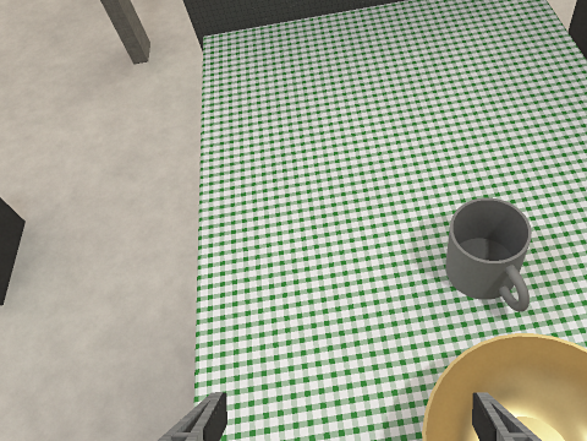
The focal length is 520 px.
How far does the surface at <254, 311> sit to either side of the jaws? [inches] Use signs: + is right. -4.1
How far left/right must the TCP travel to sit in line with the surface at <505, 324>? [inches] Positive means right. +6.4
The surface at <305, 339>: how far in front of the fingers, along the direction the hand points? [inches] 14.9
